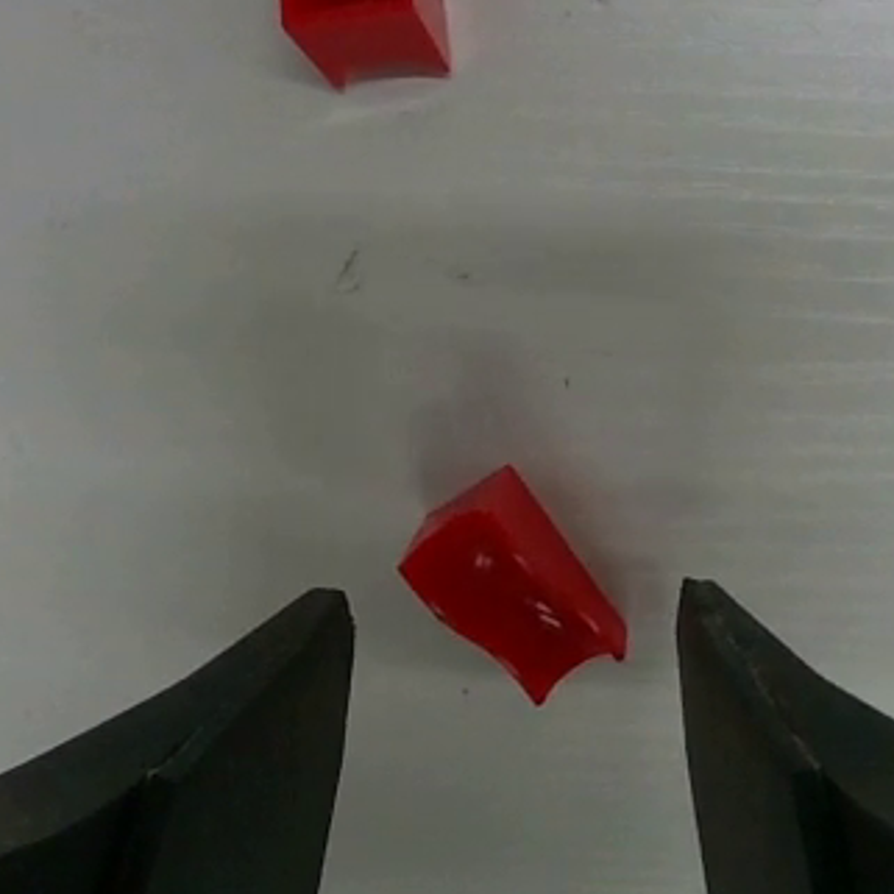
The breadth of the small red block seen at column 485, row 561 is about 2.0 cm.
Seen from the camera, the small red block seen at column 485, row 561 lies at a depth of 15.1 cm.
